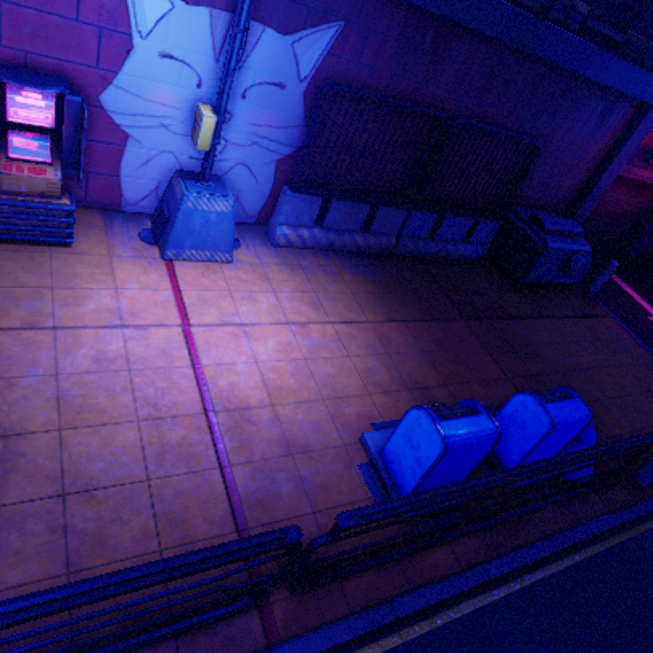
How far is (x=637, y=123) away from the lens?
10.6 meters

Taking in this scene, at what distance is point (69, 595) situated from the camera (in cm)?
318

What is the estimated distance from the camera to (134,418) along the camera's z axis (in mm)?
5624

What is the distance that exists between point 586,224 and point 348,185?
8.84 meters

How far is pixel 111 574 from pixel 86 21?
20.1 feet

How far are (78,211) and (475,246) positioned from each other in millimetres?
7586

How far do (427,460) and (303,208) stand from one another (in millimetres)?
4904

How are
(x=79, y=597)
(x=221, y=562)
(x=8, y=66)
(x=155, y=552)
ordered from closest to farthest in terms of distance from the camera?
(x=79, y=597) → (x=221, y=562) → (x=155, y=552) → (x=8, y=66)

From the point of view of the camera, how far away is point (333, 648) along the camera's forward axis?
4.70 meters

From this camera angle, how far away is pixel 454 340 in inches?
341

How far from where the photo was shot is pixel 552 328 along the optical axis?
1017 centimetres

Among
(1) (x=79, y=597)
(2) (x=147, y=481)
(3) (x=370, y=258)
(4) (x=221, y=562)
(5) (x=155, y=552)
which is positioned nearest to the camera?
(1) (x=79, y=597)

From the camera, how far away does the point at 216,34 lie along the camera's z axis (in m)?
6.80

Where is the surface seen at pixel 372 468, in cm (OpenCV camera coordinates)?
(57, 166, 613)

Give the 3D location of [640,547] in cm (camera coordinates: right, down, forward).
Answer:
(433, 302, 687)

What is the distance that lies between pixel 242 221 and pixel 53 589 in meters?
6.79

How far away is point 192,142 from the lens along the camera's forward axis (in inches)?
306

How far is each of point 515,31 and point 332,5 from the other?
124 inches

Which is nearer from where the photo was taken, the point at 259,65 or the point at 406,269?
the point at 259,65

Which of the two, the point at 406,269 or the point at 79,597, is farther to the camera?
the point at 406,269

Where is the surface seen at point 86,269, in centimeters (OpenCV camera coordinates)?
(-310, -77, 700)

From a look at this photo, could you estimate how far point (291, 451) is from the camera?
5.96 metres

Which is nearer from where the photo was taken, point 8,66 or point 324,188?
point 8,66
